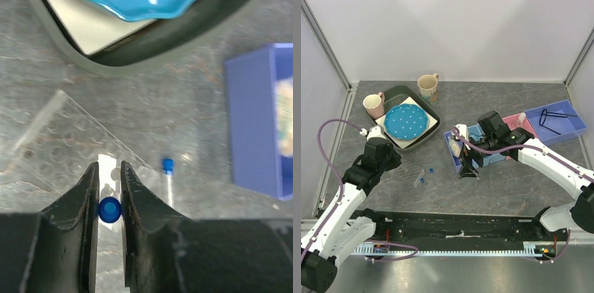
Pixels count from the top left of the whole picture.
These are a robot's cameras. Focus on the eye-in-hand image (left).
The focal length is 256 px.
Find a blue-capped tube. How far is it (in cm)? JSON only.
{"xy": [110, 210], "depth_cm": 13.0}
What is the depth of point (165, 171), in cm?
30.6
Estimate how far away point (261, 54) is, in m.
0.272
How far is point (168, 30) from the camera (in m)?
0.294
